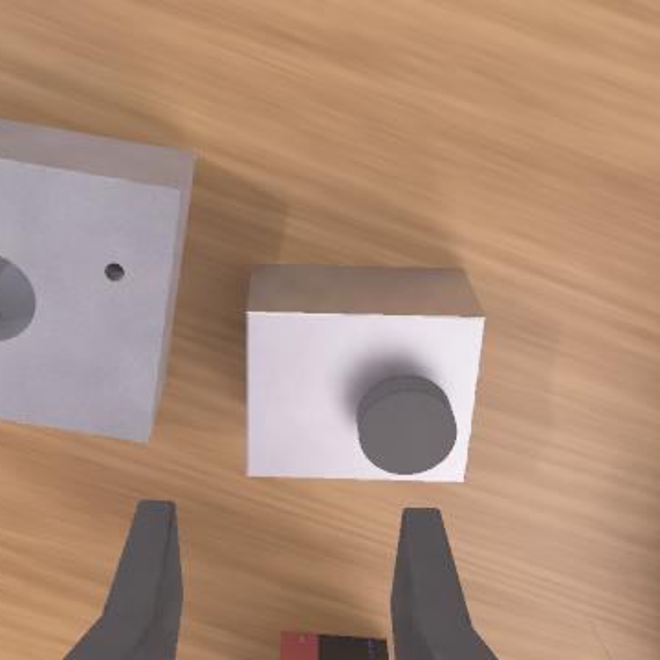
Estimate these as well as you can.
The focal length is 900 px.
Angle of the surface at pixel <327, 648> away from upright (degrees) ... 0
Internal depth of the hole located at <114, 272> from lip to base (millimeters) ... 7
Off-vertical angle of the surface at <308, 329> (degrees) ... 90
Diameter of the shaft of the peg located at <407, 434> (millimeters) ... 25
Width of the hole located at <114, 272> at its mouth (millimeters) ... 5
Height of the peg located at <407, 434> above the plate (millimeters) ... 9
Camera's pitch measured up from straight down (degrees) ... 26
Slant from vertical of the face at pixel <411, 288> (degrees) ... 0
